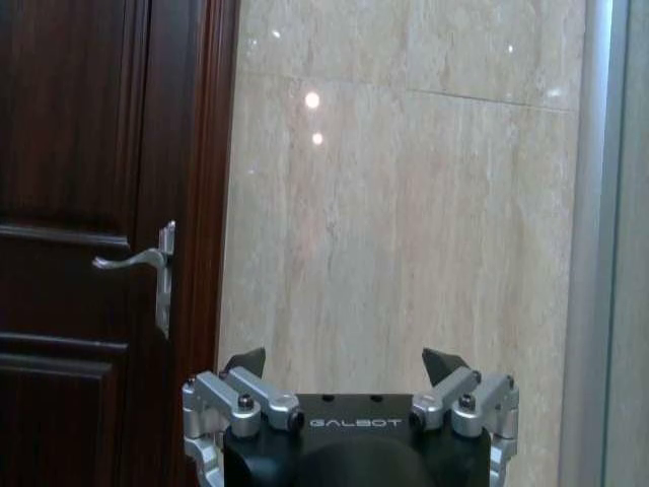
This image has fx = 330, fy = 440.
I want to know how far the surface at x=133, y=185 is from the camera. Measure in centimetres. Looks like 57.2 centimetres.
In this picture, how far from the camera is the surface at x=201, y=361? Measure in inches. Roughly 17.8 inches from the viewpoint.
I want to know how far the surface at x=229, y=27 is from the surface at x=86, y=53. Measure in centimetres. Somewhere around 30.8 centimetres.
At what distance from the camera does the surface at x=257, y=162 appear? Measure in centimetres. Estimated at 47.5 centimetres.
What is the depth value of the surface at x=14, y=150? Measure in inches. The surface at x=14, y=150 sits about 22.5 inches away.
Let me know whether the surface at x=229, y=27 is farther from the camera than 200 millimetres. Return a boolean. True
